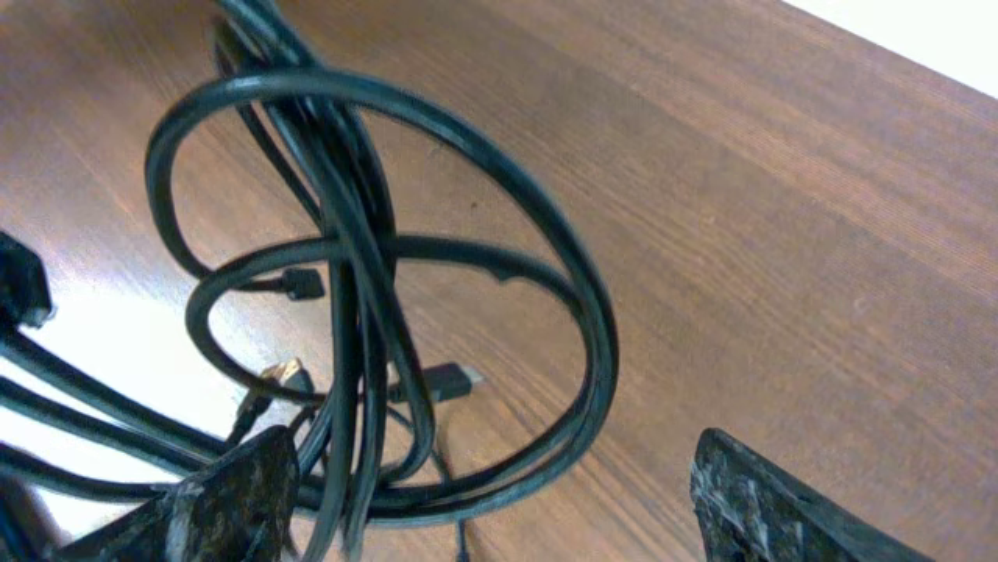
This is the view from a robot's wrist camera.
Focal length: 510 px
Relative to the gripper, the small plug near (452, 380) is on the left.
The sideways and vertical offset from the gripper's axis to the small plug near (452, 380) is 1 in to the left and 6 in down.
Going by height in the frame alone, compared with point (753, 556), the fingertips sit higher.
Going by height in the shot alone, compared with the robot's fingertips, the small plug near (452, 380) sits higher.
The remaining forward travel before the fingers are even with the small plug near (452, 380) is 9 in.
